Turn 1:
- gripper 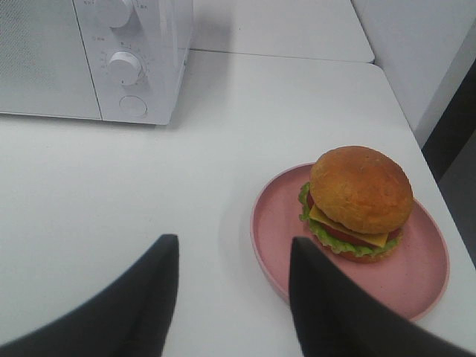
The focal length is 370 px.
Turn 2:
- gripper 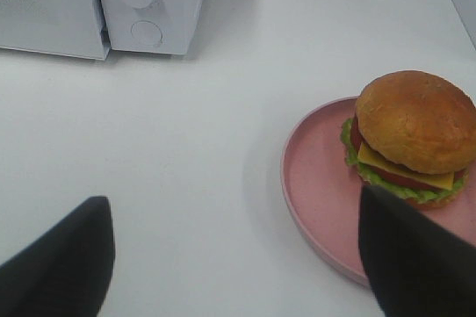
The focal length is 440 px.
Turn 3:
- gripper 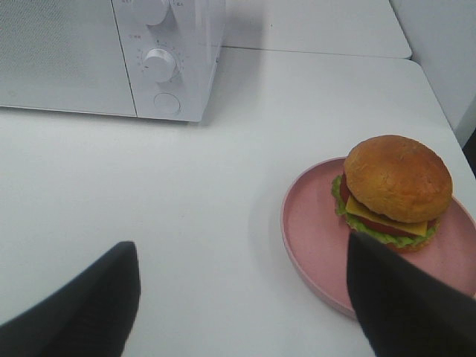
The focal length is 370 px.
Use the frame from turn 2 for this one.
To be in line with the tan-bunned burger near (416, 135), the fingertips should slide 149 millimetres to the right.
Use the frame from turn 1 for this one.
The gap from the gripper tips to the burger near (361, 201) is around 254 millimetres.
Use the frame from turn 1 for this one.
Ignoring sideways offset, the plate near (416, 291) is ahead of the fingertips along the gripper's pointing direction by 199 millimetres.
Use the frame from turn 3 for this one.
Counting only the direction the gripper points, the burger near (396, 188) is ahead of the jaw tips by 226 millimetres.
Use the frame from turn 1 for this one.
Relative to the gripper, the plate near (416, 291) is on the right.
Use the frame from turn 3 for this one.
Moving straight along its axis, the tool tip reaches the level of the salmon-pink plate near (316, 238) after 259 millimetres.
